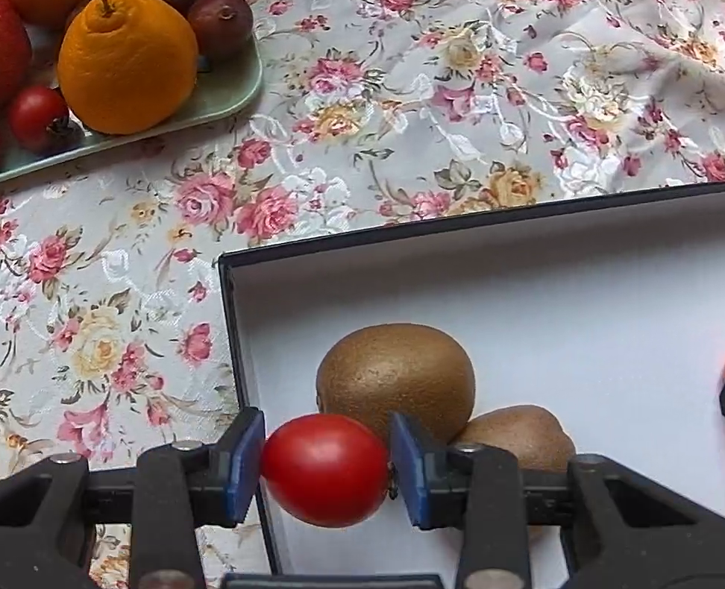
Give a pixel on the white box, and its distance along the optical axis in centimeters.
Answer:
(552, 283), 24.3 centimeters

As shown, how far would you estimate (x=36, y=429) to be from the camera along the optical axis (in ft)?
0.678

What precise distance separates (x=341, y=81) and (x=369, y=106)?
21 mm

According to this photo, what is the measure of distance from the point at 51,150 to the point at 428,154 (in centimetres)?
18.7

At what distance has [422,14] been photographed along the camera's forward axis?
290 mm

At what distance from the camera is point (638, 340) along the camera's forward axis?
24.0cm

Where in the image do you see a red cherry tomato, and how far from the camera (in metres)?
(326, 471), 0.127 metres

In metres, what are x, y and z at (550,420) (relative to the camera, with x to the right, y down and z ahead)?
(0.069, 0.046, 0.193)

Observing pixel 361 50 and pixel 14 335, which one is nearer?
pixel 14 335

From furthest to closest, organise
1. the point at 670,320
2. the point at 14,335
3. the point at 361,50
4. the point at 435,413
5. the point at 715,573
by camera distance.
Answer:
the point at 361,50 > the point at 670,320 > the point at 14,335 > the point at 435,413 > the point at 715,573

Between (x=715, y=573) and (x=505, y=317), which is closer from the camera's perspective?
(x=715, y=573)

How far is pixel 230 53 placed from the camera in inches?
9.99

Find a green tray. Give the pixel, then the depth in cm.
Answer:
(224, 104), 25.8 cm

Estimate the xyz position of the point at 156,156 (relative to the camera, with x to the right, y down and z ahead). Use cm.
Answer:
(-9.9, -6.7, 25.1)

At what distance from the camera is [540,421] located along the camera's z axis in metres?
0.192

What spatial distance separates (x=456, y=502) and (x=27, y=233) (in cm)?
23.3

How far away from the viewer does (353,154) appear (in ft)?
0.838

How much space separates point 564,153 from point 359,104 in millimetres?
107

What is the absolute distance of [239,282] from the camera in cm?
21.2

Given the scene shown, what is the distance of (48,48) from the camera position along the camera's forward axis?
260 millimetres
